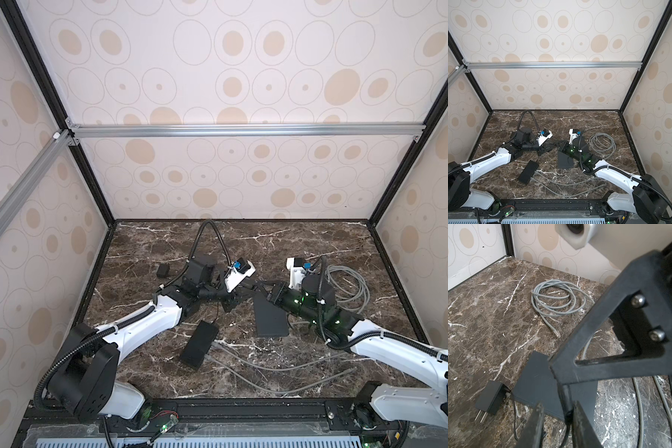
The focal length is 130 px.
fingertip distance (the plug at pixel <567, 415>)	0.5 inches.
